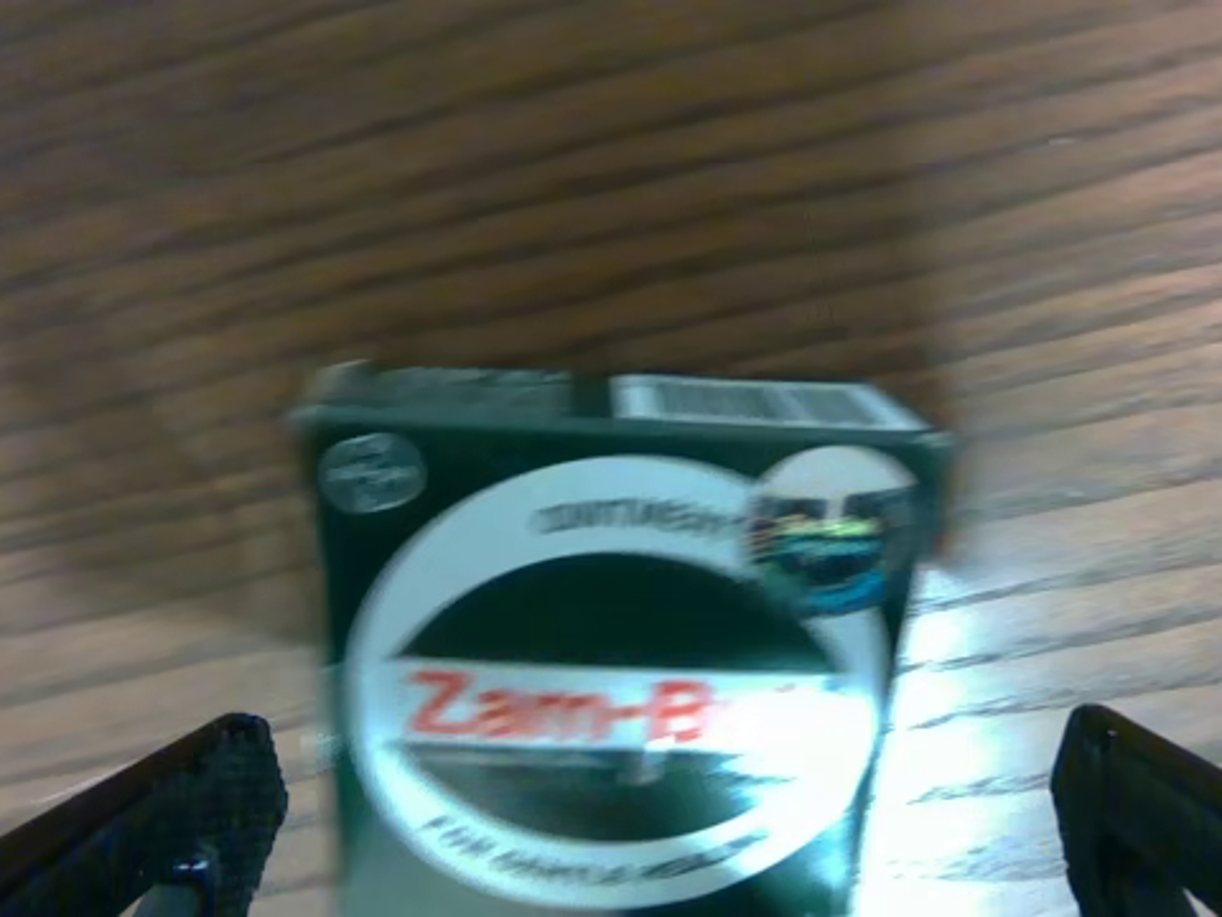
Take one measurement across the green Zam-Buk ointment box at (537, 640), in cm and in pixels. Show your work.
Real span ≈ 5.7 cm
Edges: (329, 640), (894, 640)
Span in pixels = 894 - 329 = 565 px
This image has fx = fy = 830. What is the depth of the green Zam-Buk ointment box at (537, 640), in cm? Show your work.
Distance = focal length × real span / span in pixels = 830 × 5.7 / 565 = 8.4 cm
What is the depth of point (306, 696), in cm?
11.4
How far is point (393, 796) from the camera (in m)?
0.087
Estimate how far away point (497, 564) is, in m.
0.079
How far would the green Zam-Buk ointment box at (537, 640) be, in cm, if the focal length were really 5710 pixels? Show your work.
Distance = focal length × real span / span in pixels = 5710 × 5.7 / 565 = 57.6 cm
